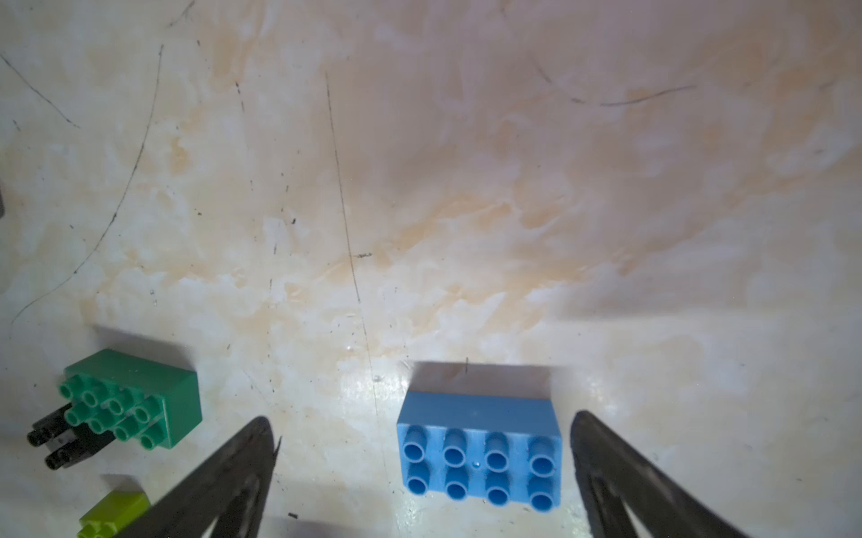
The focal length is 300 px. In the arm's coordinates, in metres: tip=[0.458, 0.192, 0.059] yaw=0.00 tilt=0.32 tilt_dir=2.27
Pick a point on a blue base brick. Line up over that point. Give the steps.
Blue base brick: at (480, 447)
Where the gripper would land: (443, 359)
Offset right in the image ~ 0.018 m
Offset up in the image ~ -0.022 m
Image right, in the arm's axes = (cos(yaw), sin(yaw)) = (cos(0.00), sin(0.00)) = (1.000, 0.000)
Image up, in the arm's axes = (-sin(yaw), cos(yaw)) = (0.000, 1.000)
Move = offset right * image right + offset up * image up = 0.018 * (1.000, 0.000) + (-0.022) * (0.000, 1.000) = (0.018, -0.022) m
New position = tip + move = (0.458, 0.192) + (0.018, -0.022) = (0.476, 0.170) m
Length of the move = sqrt(0.018**2 + (-0.022)**2) = 0.028 m
Lined up already (within 0.02 m)? 0.028 >= 0.02, so no
